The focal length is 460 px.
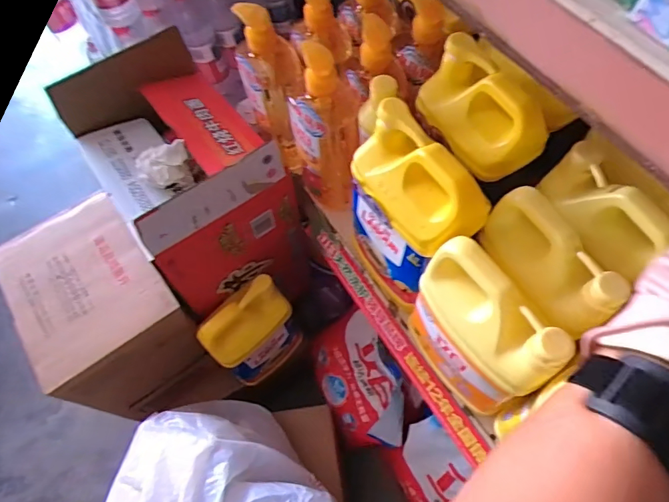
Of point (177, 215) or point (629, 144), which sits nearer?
point (629, 144)

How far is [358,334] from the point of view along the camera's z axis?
868 mm

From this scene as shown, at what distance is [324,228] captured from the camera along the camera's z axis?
0.682m

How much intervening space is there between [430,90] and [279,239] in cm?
33.5

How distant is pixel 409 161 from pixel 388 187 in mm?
34

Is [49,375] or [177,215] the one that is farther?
[49,375]

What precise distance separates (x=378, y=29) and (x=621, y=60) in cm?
35.7

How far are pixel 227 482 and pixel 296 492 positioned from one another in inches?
3.44

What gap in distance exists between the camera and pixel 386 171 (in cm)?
45.6

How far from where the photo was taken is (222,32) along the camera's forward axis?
2.826ft

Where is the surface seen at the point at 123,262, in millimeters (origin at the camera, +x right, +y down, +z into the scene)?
(-319, 18, 697)

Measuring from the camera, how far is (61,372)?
0.664 metres

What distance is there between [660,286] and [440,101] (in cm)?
32.9

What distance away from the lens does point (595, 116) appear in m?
0.223

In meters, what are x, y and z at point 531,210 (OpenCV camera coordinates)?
(0.185, -0.038, 0.430)

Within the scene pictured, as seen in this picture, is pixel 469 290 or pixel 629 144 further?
pixel 469 290

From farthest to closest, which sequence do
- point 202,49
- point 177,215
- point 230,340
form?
point 202,49
point 230,340
point 177,215

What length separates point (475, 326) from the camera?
416 mm

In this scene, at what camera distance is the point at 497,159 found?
477 mm

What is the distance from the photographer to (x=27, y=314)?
64.9cm

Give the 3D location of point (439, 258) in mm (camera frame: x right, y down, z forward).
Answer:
(98, 7, 429)

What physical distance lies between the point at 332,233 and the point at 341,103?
0.190 meters

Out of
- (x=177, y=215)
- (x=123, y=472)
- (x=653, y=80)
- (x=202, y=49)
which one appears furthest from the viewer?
(x=202, y=49)
